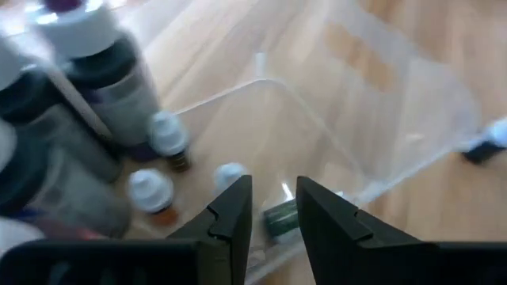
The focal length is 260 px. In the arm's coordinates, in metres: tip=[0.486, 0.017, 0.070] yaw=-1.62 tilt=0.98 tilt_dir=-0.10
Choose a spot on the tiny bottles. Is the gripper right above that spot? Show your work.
Tiny bottles: pixel (150, 190)
Going straight down, the gripper lands at: (266, 228)
Error right in the picture: about -0.059 m
Error up in the picture: about 0.005 m
Picture right, in the arm's axes = (cos(yaw), sin(yaw)) = (cos(-1.62), sin(-1.62)) = (-0.049, -0.999)
Picture up, in the arm's axes = (-sin(yaw), cos(yaw)) = (0.999, -0.049)
Move = error right * picture right + error up * picture up = -0.059 * (-0.049, -0.999) + 0.005 * (0.999, -0.049) = (0.008, 0.059) m
Goal = tip + move = (0.486, 0.017) + (0.008, 0.059) = (0.494, 0.076) m
Length of the move = sqrt(0.008^2 + 0.059^2) = 0.060 m
Lined up (within 0.02 m)? 0.060 >= 0.02, so no
